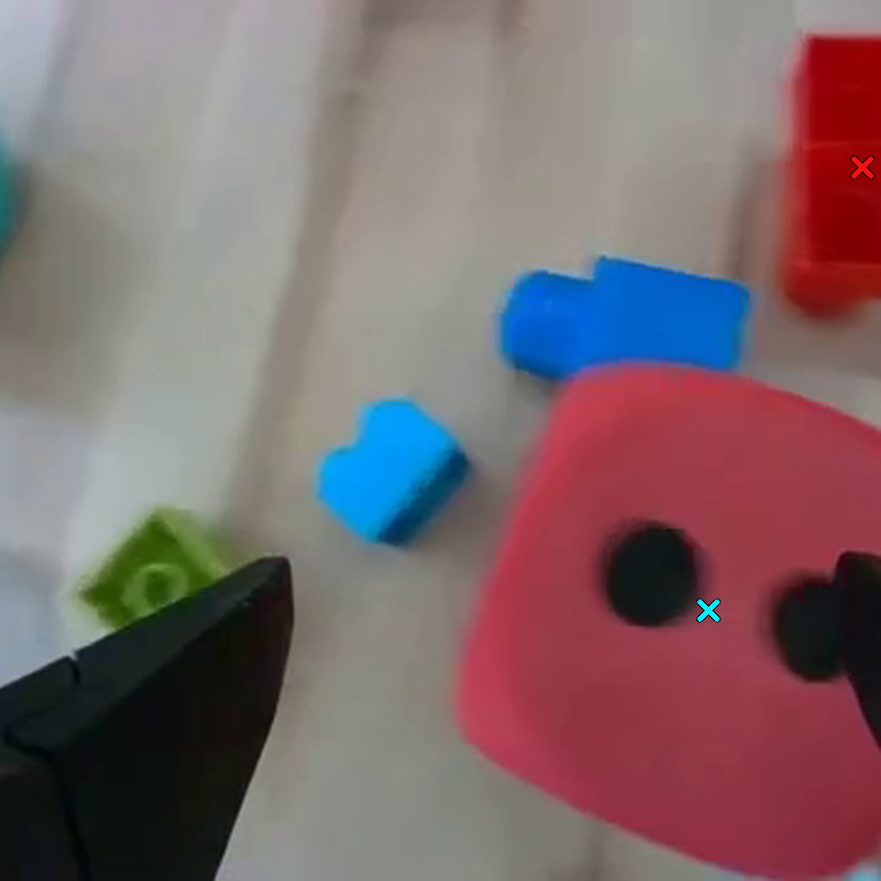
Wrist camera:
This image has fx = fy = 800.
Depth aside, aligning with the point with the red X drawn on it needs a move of 0.077 m right and 0.054 m up.
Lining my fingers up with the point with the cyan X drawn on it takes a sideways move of 0.025 m right.
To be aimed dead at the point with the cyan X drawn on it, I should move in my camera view down.
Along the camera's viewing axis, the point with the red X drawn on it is 0.189 m out.
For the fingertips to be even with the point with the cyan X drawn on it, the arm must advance 0.017 m.
